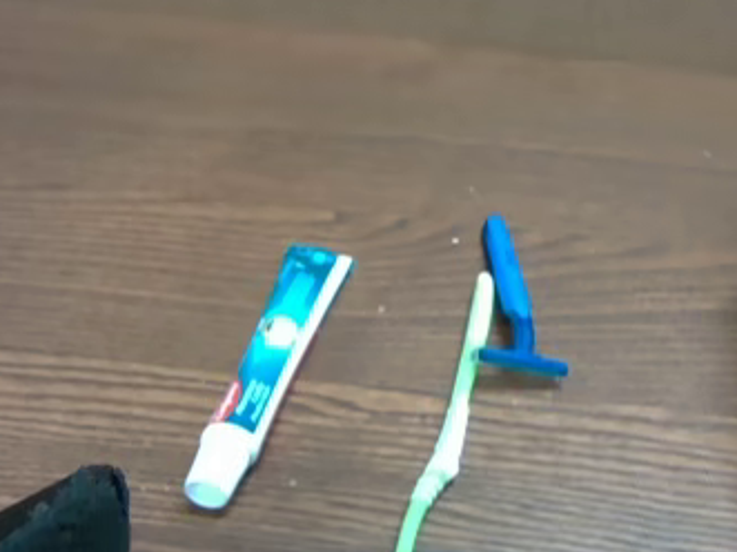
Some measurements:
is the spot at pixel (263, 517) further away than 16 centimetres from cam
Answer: Yep.
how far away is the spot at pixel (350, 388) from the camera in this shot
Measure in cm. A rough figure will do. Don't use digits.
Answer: Thirty-two centimetres.
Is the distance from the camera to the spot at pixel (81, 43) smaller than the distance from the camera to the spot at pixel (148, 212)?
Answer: Nope.
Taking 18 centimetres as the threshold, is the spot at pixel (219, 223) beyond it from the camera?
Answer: Yep.
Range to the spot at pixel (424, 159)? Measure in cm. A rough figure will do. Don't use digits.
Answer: Forty-six centimetres.
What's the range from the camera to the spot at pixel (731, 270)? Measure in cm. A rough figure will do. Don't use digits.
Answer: Thirty-seven centimetres.
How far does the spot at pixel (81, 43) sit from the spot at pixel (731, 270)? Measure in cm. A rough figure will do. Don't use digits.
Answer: Forty-nine centimetres.
